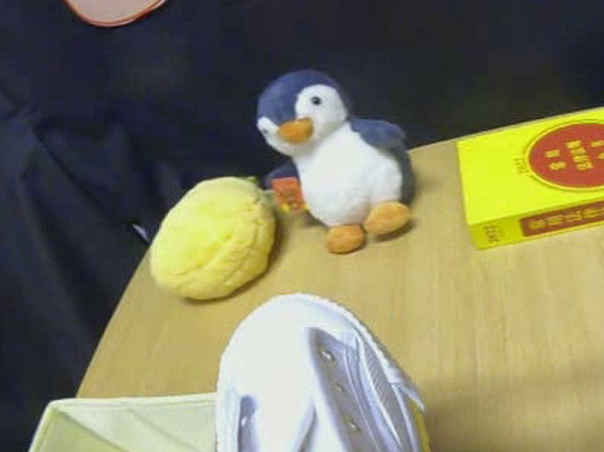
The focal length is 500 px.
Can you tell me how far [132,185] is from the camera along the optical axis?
1093 millimetres

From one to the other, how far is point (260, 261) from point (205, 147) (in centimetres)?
48.3

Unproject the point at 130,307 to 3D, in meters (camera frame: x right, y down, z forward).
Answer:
(-0.262, 0.132, 0.719)

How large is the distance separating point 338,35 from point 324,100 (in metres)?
0.271

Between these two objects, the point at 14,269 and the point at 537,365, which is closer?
the point at 537,365

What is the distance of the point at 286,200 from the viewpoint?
61.6 cm

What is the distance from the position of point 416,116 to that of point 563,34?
27.9 centimetres

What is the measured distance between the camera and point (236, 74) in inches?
32.84

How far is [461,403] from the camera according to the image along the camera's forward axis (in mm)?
361

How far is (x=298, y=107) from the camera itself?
20.22 inches

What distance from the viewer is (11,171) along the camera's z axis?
986 millimetres

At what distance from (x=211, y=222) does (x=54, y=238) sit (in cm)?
64.2

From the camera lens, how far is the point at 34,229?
99.7 cm

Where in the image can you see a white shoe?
(317, 426)

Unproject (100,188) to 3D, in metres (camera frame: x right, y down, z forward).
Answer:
(-0.464, -0.106, 1.085)

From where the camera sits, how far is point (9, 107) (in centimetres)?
98.4

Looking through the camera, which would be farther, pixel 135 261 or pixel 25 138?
pixel 135 261

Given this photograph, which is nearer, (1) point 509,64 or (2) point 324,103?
(2) point 324,103
